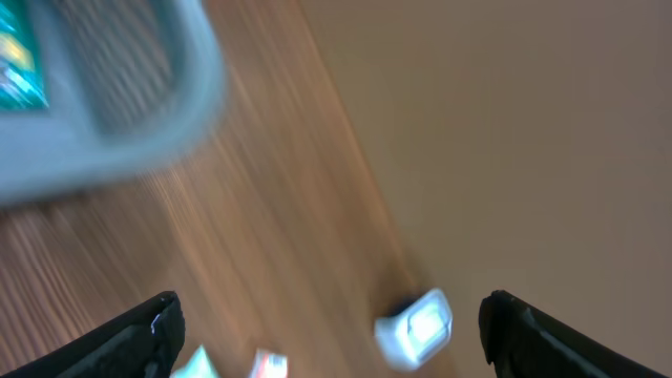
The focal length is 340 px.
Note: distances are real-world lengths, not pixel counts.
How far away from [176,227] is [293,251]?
0.586ft

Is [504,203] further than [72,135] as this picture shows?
Yes

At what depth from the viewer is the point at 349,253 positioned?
2.007ft

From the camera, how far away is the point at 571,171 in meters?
0.442

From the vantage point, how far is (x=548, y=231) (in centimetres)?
50.0

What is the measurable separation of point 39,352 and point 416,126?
566 mm

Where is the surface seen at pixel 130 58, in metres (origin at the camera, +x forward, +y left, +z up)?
(0.440, 0.270, 0.171)

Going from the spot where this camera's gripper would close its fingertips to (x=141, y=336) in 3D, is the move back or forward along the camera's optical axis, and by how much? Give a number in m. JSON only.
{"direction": "back", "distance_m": 0.019}

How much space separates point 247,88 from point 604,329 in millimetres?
661

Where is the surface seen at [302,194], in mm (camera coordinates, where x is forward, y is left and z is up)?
(571, 58, -9)

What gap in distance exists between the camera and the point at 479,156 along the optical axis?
0.523m

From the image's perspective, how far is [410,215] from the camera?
67.9 centimetres

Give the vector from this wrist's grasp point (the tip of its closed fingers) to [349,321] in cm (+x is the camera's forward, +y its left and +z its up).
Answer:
(49.4, -2.1, -19.5)

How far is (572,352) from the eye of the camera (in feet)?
0.210

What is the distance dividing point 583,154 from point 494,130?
113 millimetres

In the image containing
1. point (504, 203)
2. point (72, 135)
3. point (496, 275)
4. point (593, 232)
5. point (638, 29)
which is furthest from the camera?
point (496, 275)

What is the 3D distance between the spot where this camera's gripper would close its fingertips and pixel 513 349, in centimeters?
4.7

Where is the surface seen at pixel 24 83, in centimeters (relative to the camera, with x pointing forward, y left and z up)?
(35.3, 32.7, 11.1)

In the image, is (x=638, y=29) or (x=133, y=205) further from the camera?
(x=133, y=205)

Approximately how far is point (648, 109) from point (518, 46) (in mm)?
154

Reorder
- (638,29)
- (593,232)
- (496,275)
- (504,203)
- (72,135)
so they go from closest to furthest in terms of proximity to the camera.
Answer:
1. (638,29)
2. (72,135)
3. (593,232)
4. (504,203)
5. (496,275)

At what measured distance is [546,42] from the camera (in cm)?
39.6

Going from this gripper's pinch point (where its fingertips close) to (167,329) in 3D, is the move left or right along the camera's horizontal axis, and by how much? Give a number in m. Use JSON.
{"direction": "left", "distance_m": 0.043}

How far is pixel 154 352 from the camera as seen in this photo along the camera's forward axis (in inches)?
3.24

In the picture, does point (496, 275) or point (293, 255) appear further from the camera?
point (496, 275)

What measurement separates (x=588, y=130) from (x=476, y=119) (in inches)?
5.45

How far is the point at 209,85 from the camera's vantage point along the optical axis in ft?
1.640
